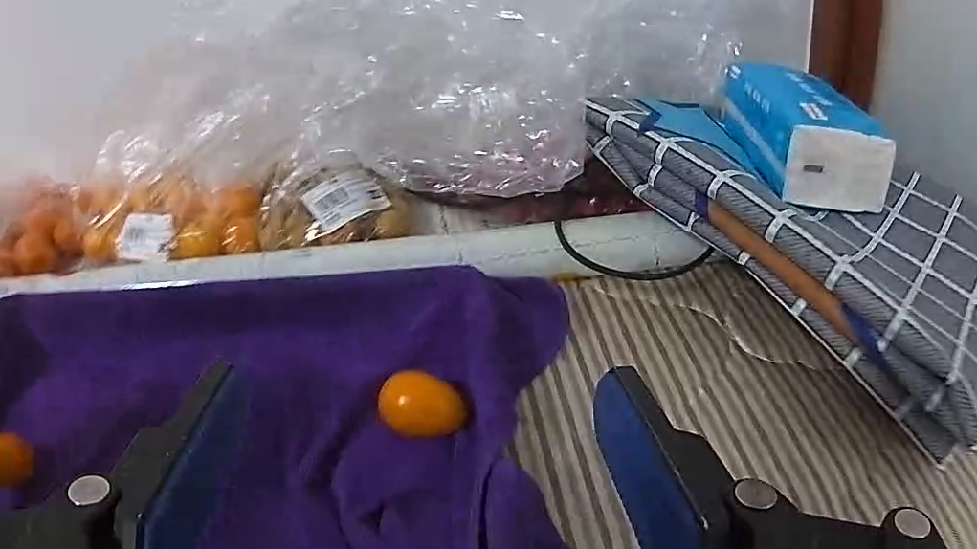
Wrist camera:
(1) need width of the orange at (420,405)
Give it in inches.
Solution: My estimate is 1.6 in.
